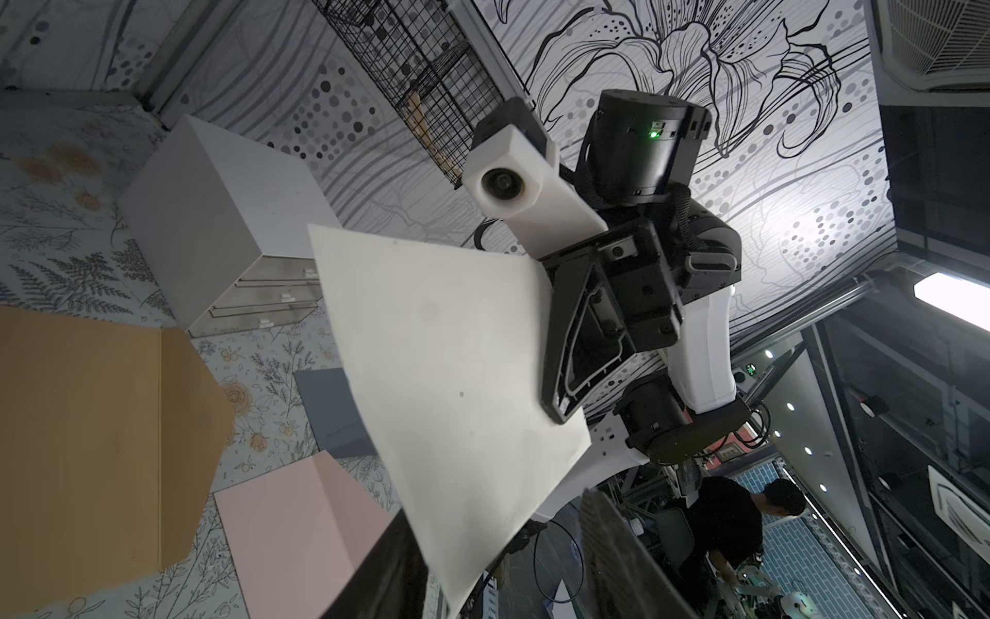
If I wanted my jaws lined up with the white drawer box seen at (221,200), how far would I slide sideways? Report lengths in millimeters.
left: 287
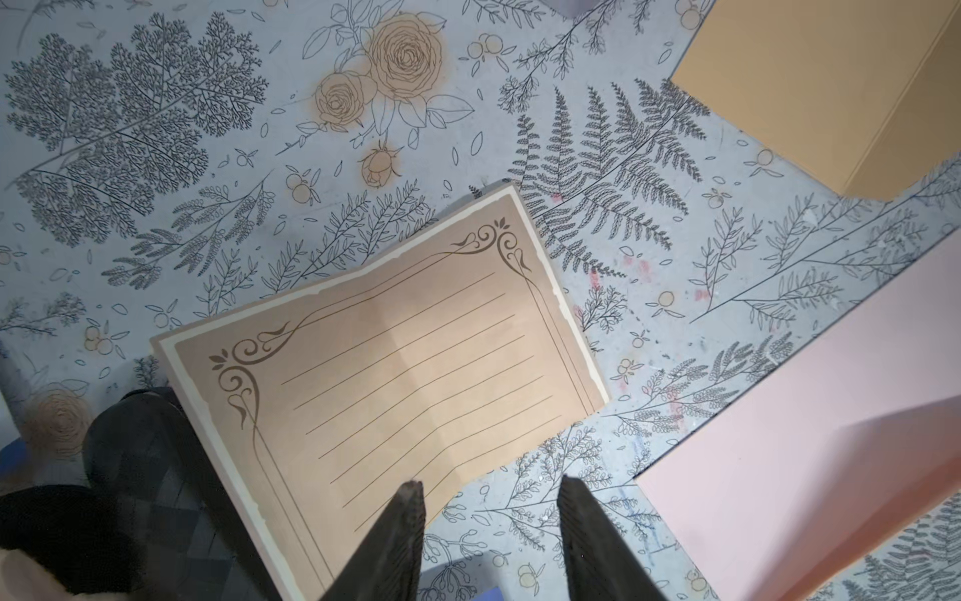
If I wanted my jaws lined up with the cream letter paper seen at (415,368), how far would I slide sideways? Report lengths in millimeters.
left: 40
